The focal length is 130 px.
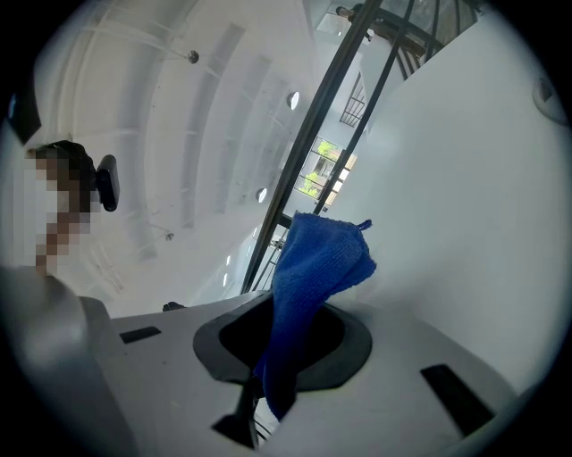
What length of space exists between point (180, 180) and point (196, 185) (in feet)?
1.703

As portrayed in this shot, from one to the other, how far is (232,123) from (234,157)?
1105 mm

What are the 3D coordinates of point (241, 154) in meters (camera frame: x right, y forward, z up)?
(-1.574, 4.228, 2.504)

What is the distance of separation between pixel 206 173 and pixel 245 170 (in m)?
1.704

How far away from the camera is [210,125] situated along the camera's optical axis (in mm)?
2634

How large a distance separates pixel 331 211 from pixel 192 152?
369.5 cm

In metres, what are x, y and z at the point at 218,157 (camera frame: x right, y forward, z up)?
(-2.019, 3.473, 2.049)

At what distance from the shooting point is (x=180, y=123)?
6.392 ft

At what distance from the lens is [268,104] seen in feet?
12.046

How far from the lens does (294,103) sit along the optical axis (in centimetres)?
298.2

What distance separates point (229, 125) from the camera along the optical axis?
310.7 centimetres

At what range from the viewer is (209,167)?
3.372 metres

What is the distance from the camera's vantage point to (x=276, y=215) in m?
0.762

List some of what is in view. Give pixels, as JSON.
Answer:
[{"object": "cloth", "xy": [315, 263]}]

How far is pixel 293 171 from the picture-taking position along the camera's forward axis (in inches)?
26.08
